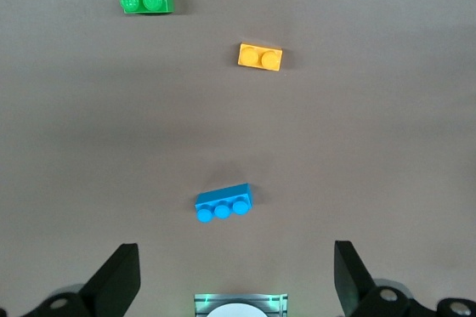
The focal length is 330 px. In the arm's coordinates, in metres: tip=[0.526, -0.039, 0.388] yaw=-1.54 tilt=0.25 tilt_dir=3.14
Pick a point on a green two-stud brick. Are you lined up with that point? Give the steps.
Green two-stud brick: at (136, 1)
Going straight down, the gripper lands at: (253, 80)
Offset right in the picture ≈ -0.155 m
Offset up in the picture ≈ 0.125 m
Picture right, in the arm's axes = (cos(yaw), sin(yaw)) = (cos(-1.54), sin(-1.54)) = (0.031, -1.000)
Picture up, in the arm's axes = (-sin(yaw), cos(yaw)) = (1.000, 0.031)
Move = offset right × picture right + offset up × picture up = -0.155 × (0.031, -1.000) + 0.125 × (1.000, 0.031) = (0.120, 0.159) m
New position = tip + move = (0.526, -0.039) + (0.120, 0.159) = (0.646, 0.120) m
Distance to move = √(0.120² + 0.159²) = 0.199 m
Lined up (within 0.02 m)? 0.199 ≥ 0.02, so no
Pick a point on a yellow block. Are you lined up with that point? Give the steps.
Yellow block: at (253, 56)
Going straight down, the gripper lands at: (253, 80)
Offset right in the picture ≈ 0.002 m
Offset up in the picture ≈ 0.045 m
Picture right, in the arm's axes = (cos(yaw), sin(yaw)) = (cos(-1.54), sin(-1.54)) = (0.031, -1.000)
Picture up, in the arm's axes = (-sin(yaw), cos(yaw)) = (1.000, 0.031)
Move = offset right × picture right + offset up × picture up = 0.002 × (0.031, -1.000) + 0.045 × (1.000, 0.031) = (0.045, -0.001) m
New position = tip + move = (0.526, -0.039) + (0.045, -0.001) = (0.571, -0.040) m
Distance to move = √(0.045² + (-0.001)²) = 0.045 m
Lined up (within 0.02 m)? 0.045 ≥ 0.02, so no
